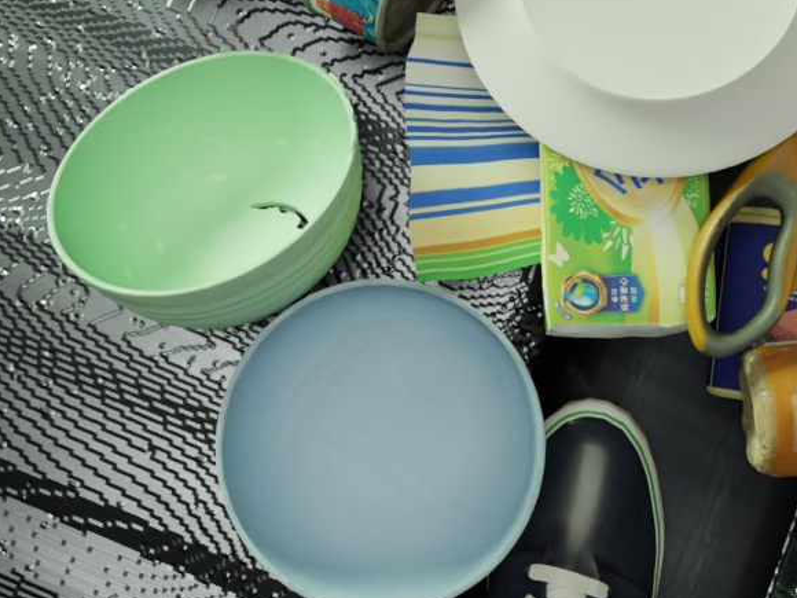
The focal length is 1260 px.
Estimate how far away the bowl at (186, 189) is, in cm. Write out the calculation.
Opposite edges: (48, 191), (363, 189)
Physical size ≈ 15.3 cm
Apparent size = √((363 - 48)² + (191 - 189)²) = 315 px
Depth = focal length × physical size / apparent size = 1260 × 15.3 / 315 = 61.2 cm
